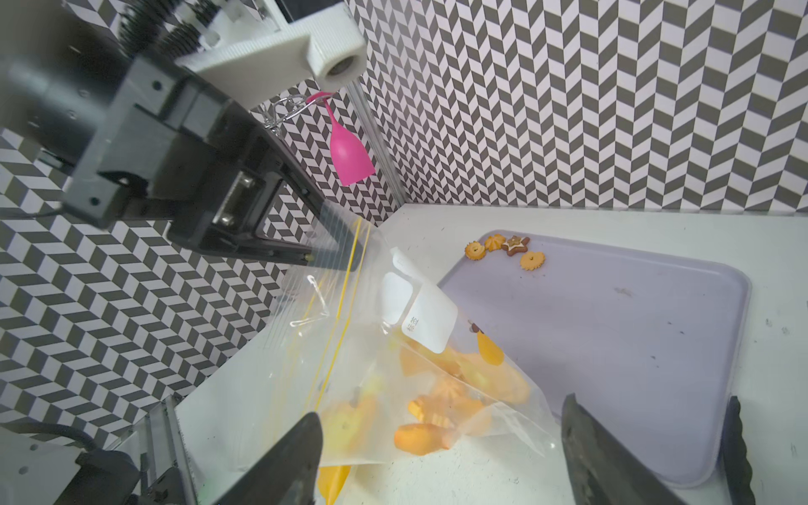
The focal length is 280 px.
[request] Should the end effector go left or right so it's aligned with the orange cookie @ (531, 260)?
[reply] right
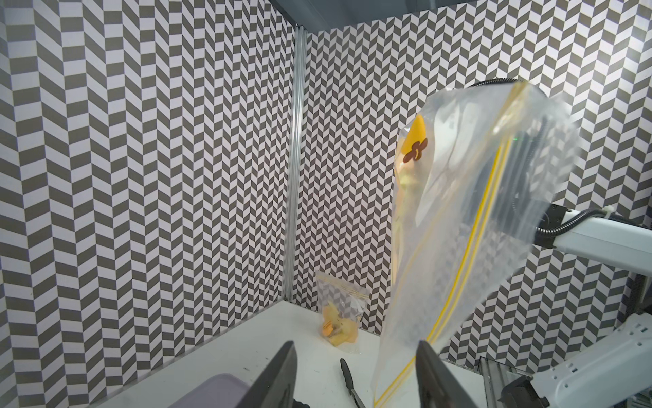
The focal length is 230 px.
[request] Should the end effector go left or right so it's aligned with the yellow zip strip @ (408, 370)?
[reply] right
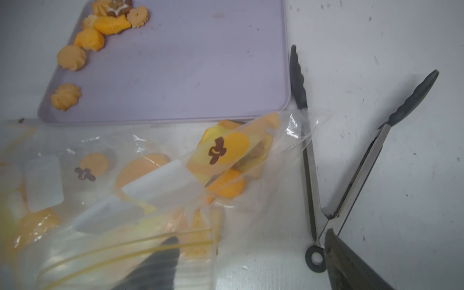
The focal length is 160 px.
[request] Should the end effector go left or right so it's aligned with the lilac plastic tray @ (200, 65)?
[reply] left
